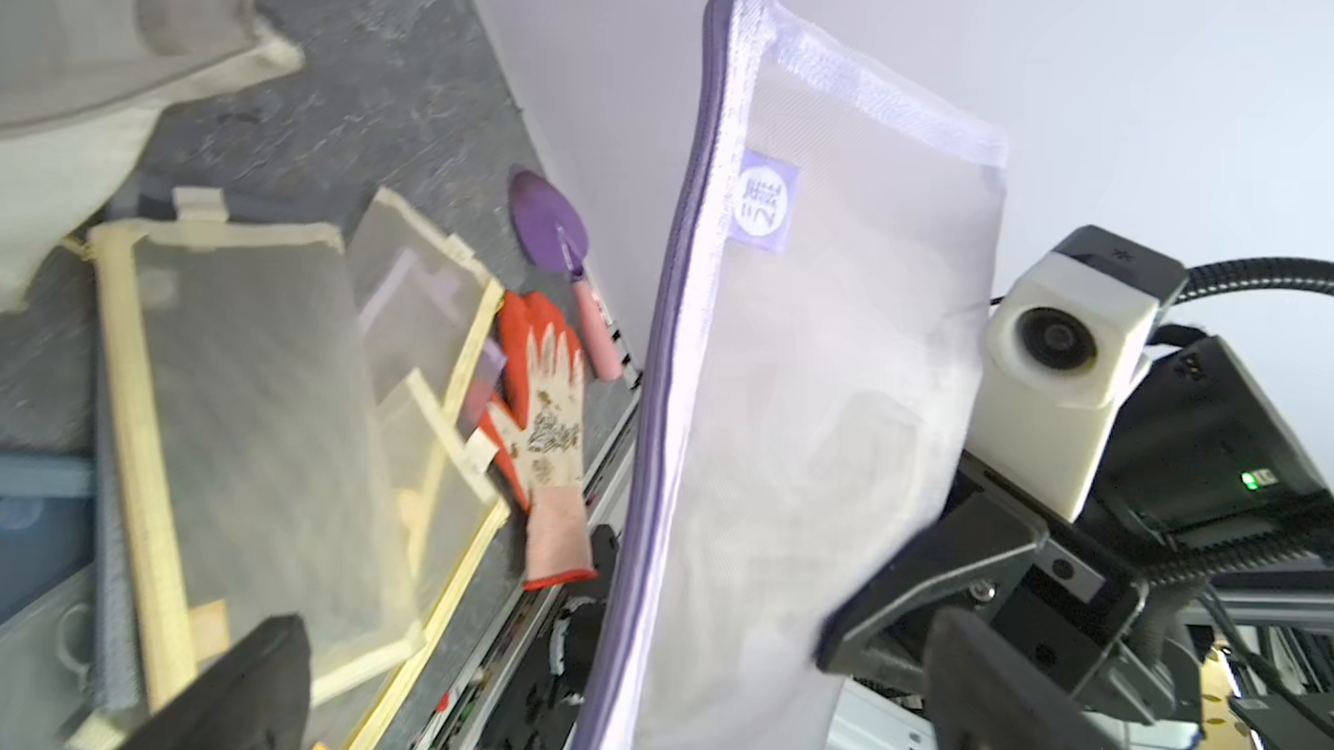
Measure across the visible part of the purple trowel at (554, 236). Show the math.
Real size: about 16.8 cm
Edge pixels: (517, 171), (611, 336)
Apparent size = sqrt((611 - 517)^2 + (336 - 171)^2) = 190 px
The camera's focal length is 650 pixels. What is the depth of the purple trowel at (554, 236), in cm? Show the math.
Distance from the camera = focal length * real size / apparent size = 650 * 16.8 / 190 = 57.5 cm
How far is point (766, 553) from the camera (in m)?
0.147
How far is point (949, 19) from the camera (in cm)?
51.3
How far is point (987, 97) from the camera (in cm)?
52.5
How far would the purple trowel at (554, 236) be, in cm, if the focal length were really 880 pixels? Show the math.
Distance from the camera = focal length * real size / apparent size = 880 * 16.8 / 190 = 77.8 cm
